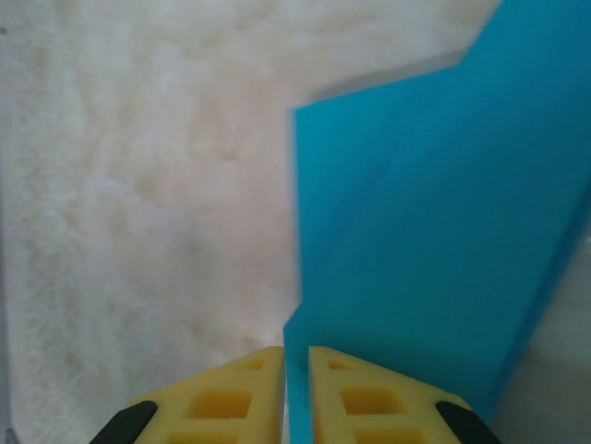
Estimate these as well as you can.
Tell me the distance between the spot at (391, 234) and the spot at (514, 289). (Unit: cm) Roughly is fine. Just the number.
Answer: 3
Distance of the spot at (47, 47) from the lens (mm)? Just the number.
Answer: 283
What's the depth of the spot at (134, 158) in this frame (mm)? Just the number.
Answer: 188
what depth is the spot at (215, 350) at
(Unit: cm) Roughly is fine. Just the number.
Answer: 15
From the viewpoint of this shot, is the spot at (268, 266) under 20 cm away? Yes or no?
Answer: yes
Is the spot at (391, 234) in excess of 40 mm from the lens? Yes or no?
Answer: yes
